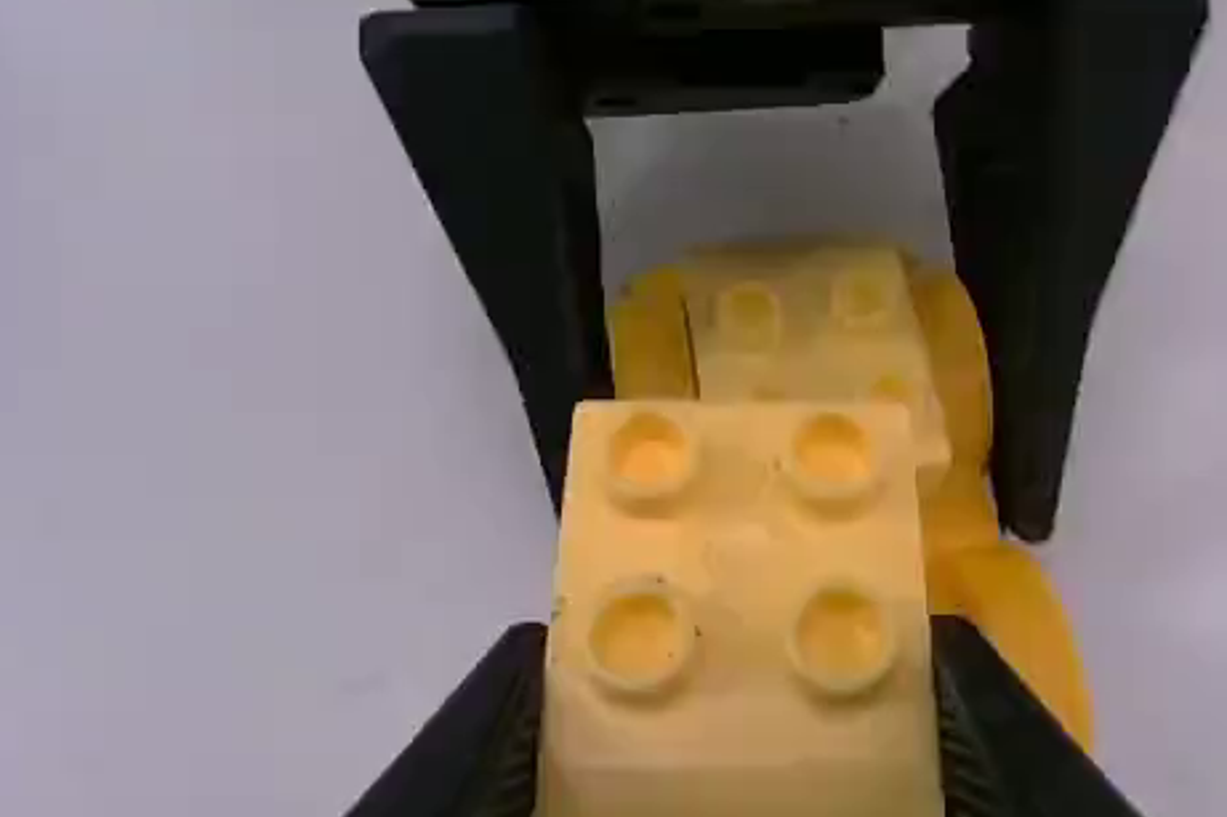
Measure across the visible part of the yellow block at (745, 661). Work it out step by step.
Physical size ≈ 3.1 cm
Edge pixels: (549, 661), (927, 661)
Apparent size = 927 − 549 = 378 px
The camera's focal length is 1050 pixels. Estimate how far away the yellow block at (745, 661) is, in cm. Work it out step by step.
Depth = focal length × physical size ÷ apparent size = 1050 × 3.1 ÷ 378 = 8.6 cm
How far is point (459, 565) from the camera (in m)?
0.168
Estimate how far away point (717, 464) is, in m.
0.095
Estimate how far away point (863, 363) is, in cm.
13.8
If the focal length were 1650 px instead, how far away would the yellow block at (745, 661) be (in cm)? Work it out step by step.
Depth = focal length × physical size ÷ apparent size = 1650 × 3.1 ÷ 378 = 13.5 cm
